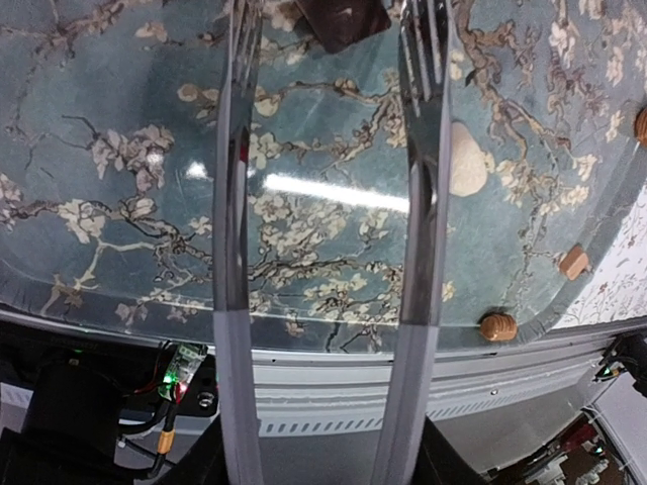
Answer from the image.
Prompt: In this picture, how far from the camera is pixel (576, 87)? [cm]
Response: ~15.2 centimeters.

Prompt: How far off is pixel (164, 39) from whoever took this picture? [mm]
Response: ~107 millimeters.

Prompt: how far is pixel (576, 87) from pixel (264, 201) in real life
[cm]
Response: ~19.2 centimeters.

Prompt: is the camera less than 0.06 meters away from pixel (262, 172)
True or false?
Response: False.

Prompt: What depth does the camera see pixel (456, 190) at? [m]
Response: ~0.151 meters.

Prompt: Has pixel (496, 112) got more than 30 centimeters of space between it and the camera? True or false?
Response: False.

